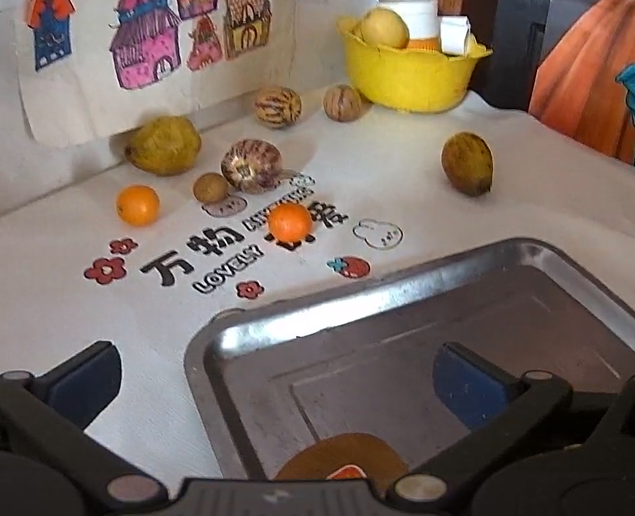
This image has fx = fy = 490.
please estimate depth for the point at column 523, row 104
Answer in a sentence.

In camera coordinates, the point at column 523, row 104 has a depth of 0.888 m.

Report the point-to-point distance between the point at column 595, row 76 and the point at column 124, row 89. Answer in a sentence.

The estimated distance from the point at column 124, row 89 to the point at column 595, row 76 is 0.817 m.

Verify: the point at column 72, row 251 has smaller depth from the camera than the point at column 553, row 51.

yes

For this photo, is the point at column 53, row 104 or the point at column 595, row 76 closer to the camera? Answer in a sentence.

When the point at column 53, row 104 and the point at column 595, row 76 are compared by distance to the camera, the closer is the point at column 53, row 104.

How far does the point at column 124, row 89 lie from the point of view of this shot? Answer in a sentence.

Measured from the camera, the point at column 124, row 89 is 0.418 m away.

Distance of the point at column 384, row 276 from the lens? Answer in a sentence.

The camera sees the point at column 384, row 276 at a depth of 0.335 m.

